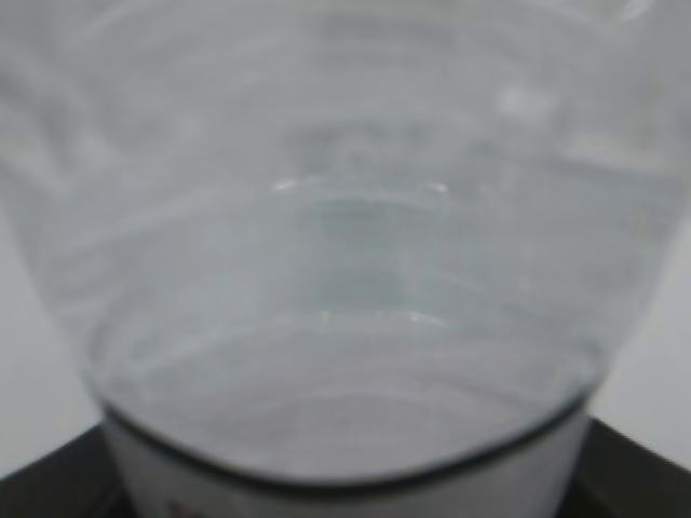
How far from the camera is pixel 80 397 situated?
0.862ft

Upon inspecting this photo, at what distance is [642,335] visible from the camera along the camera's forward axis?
0.30 m

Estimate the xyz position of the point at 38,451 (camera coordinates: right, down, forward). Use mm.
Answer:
(-139, 95, 240)

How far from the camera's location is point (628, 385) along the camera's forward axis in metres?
0.27

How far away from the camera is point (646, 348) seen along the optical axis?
29.1cm

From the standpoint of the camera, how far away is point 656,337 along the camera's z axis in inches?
11.74

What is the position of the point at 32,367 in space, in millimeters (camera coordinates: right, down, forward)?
(-163, 66, 277)

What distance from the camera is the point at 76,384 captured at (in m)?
0.27

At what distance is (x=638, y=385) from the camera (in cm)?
27.1

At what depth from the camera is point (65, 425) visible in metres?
0.25

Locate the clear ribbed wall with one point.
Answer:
(347,247)
